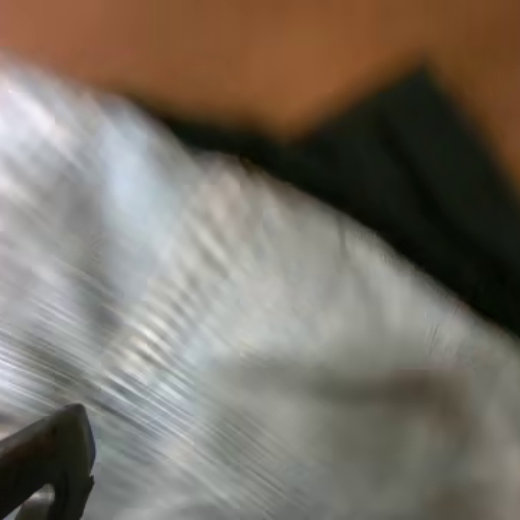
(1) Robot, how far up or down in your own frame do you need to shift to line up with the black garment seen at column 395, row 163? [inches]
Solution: You need 0.9 in up.
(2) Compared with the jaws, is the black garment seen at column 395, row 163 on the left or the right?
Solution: Pretty sure it's right.
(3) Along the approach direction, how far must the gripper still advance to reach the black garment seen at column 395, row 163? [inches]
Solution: Estimated 5.3 in.
